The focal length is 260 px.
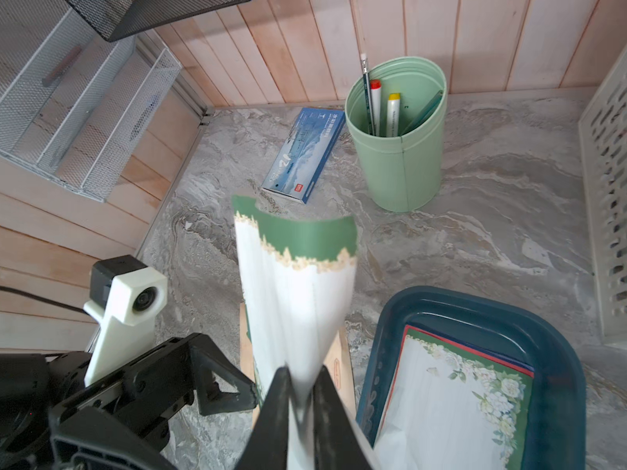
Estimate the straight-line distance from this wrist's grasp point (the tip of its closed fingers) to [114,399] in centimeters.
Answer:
17.2

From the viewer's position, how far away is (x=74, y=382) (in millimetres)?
193

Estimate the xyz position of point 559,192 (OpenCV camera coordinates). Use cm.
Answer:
(30.4, -5.0, 33.8)

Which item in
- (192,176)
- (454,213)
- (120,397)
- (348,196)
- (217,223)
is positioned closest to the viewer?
(120,397)

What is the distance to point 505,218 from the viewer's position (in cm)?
35.0

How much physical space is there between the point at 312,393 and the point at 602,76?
0.523m

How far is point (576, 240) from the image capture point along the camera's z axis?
315 mm

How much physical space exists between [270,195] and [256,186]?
4.6cm

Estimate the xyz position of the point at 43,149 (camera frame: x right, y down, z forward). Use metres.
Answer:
(-0.490, -0.145, 0.453)

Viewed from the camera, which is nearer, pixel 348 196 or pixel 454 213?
pixel 454 213

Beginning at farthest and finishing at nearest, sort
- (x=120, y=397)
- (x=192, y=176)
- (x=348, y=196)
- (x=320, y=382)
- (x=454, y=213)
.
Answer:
(x=192, y=176) → (x=348, y=196) → (x=454, y=213) → (x=120, y=397) → (x=320, y=382)

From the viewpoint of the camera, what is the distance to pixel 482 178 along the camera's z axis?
37.9cm

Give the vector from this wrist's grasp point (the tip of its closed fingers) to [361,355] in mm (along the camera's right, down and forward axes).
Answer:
(67, 101, 261)

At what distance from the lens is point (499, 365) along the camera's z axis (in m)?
0.298

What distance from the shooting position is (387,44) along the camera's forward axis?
1.422 ft

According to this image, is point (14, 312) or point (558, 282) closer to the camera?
point (558, 282)

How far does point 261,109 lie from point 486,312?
0.596 meters

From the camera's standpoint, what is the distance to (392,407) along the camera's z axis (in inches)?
12.64

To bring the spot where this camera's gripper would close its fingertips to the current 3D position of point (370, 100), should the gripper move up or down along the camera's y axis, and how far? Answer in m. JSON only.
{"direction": "up", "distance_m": 0.204}

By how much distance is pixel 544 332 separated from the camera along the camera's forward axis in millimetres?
261

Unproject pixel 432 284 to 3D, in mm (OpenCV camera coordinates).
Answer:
(155, 60, 355)

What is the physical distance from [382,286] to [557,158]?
0.273m

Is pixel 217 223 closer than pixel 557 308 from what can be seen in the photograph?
No

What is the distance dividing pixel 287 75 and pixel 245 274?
54.8 centimetres

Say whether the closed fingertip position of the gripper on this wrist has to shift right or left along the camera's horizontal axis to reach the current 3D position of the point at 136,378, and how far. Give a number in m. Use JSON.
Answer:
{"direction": "left", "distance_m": 0.124}

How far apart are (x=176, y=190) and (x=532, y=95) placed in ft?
2.369

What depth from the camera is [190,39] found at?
1.840 feet
